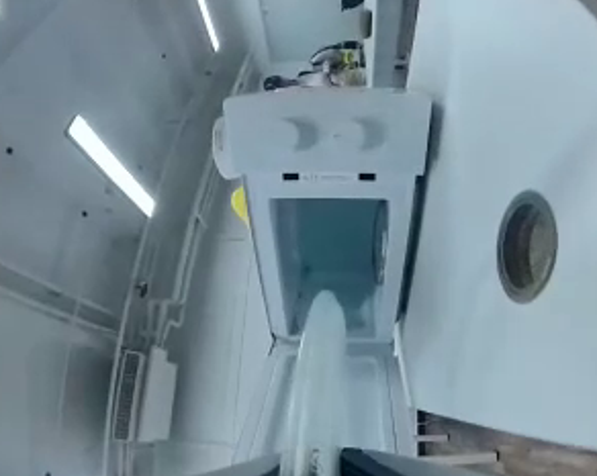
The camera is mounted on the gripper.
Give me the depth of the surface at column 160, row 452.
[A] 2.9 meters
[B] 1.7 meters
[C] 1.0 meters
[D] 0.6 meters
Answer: A
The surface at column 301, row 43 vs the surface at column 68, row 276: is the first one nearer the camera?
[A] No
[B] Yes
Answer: A
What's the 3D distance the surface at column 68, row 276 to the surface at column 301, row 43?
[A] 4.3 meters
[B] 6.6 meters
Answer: A
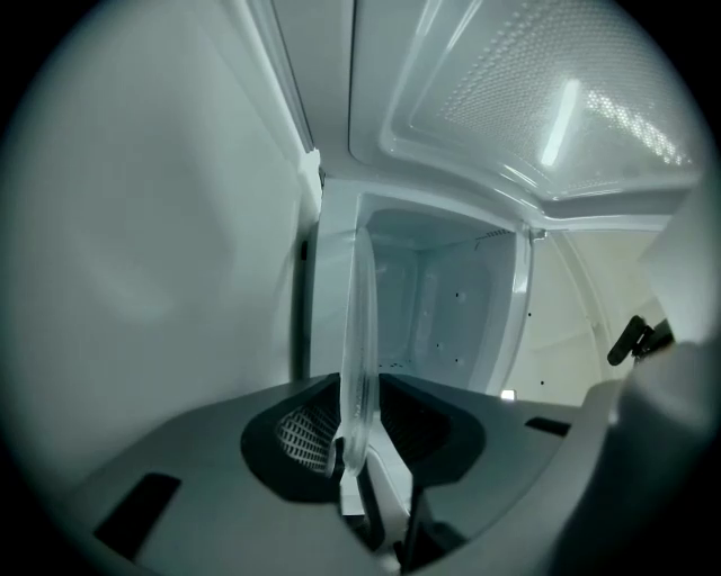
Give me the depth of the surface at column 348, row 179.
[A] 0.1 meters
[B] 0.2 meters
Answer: A
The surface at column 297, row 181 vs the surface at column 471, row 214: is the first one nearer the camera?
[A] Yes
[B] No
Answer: A
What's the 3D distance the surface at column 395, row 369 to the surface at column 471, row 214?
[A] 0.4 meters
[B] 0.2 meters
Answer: A
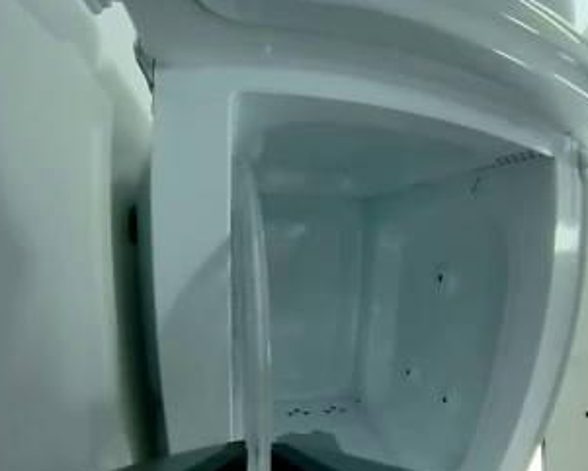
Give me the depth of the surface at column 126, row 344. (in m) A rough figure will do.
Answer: 0.1 meters
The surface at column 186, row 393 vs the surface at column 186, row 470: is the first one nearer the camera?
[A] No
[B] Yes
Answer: A
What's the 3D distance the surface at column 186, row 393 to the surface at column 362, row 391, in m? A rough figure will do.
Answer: 0.3 meters
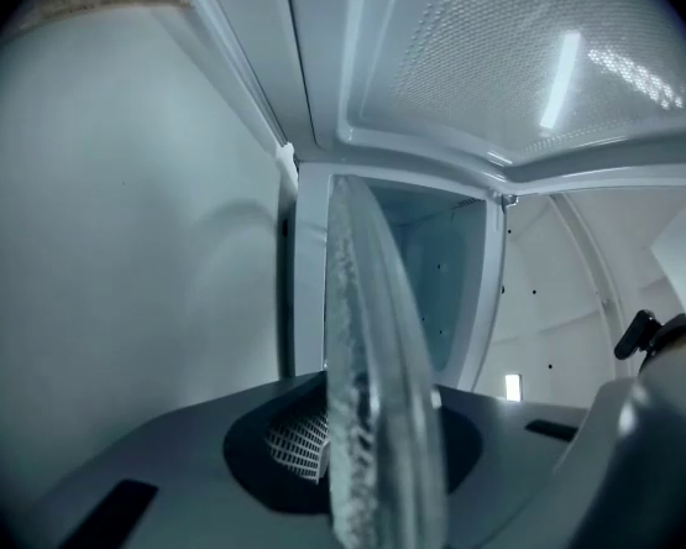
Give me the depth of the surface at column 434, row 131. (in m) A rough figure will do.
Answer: 0.1 meters
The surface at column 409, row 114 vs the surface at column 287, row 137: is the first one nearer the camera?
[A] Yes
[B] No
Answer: A
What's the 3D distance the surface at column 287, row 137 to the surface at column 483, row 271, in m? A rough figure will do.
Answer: 0.2 meters
